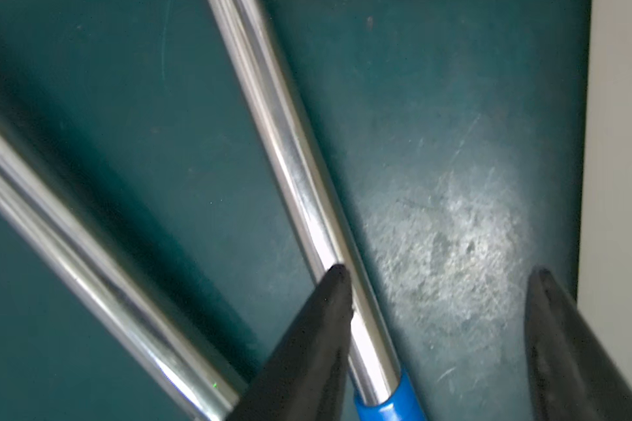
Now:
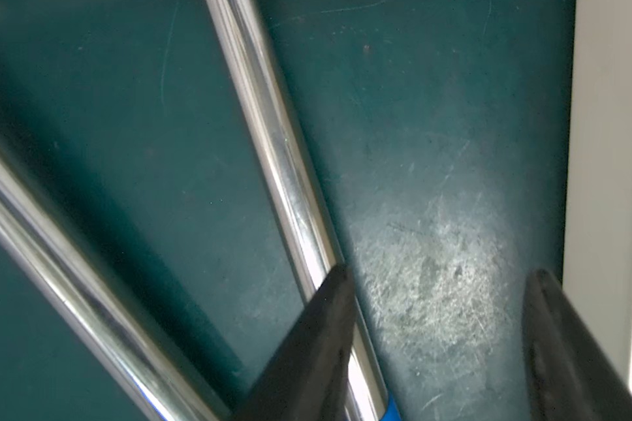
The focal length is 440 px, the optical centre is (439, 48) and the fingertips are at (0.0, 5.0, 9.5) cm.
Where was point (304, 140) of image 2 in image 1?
[308, 116]
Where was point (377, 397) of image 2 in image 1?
[390, 372]
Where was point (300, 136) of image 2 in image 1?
[303, 113]
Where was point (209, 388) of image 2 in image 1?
[224, 361]
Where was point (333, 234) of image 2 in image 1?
[341, 211]
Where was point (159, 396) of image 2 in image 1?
[177, 371]
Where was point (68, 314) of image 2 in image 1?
[83, 294]
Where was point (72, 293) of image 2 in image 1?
[85, 273]
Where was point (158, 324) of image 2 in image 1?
[172, 301]
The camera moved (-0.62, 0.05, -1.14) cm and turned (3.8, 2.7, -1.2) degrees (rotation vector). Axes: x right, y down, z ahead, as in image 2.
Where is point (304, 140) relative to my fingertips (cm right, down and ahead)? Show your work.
Same point in image 1: (308, 116)
Lens distortion: small
Without the rotation = (308, 116) rotated by (-3.8, -2.7, 1.2) degrees = (282, 144)
Disparity in x = 282 - 304 = -22 px
Pixels from centre = 282 - 439 = -157 px
Depth = (focal length * move right - pixels from centre * move ahead) / disparity = (440 * (-0.62) - (-157) * (-1.14)) / (-22) = (-272.8 - 178.98) / (-22) = -451.78 / (-22) = 20.5 cm
Right of the camera: about -6.3 cm
Down from the camera: about 4.0 cm
From the fingertips = (right, down, depth) - fingertips = (-6.3, 4.0, 20.5) - (0.0, 5.0, 9.5) = (-6.3, -1.0, 11.0) cm
Between the fingers? no
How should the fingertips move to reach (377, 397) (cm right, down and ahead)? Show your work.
Same point in image 1: (390, 372)
Lens distortion: small
Without the rotation = (390, 372) rotated by (-3.8, -2.7, 1.2) degrees = (358, 421)
Disparity in y = 421 - 397 = 24 px
Pixels from centre = 421 - 48 = 373 px
Depth = (focal length * move down - pixels from centre * move ahead) / disparity = (440 * 0.05 - 373 * (-1.14)) / 24 = (22 - (-425.22)) / 24 = 447.22 / 24 = 18.6 cm
Right of the camera: about -2.6 cm
Down from the camera: about 13.9 cm
From the fingertips = (right, down, depth) - fingertips = (-2.6, 13.9, 18.6) - (0.0, 5.0, 9.5) = (-2.6, 8.9, 9.1) cm
Between the fingers? no
